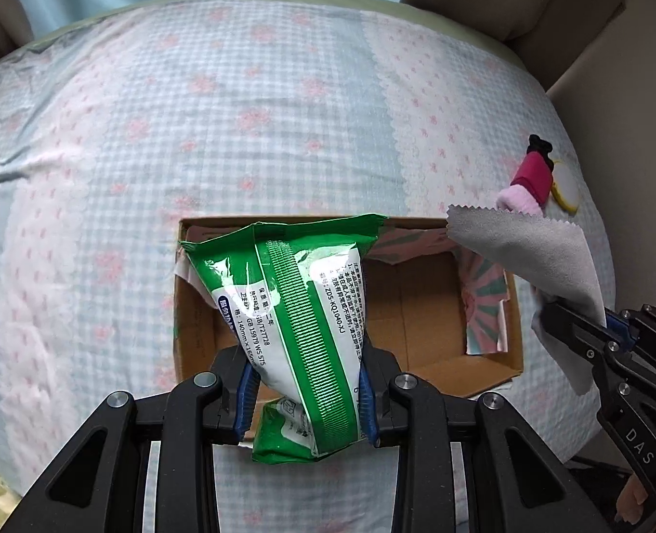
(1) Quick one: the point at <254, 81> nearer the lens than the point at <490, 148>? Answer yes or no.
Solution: Yes
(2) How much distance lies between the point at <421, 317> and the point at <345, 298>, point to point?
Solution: 27.0cm
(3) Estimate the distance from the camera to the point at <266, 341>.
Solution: 8.8cm
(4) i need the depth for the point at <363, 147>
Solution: 37.6cm
